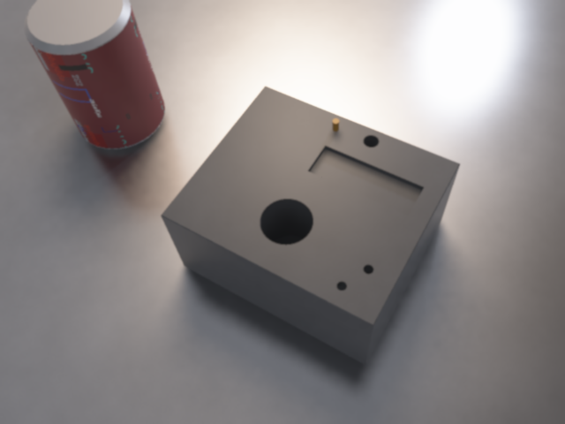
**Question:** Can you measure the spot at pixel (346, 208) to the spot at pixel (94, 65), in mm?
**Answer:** 198

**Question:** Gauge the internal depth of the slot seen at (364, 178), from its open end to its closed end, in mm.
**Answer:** 4

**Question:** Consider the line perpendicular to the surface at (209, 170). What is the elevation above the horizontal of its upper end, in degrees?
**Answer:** 90

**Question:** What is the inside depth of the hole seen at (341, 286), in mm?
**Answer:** 5

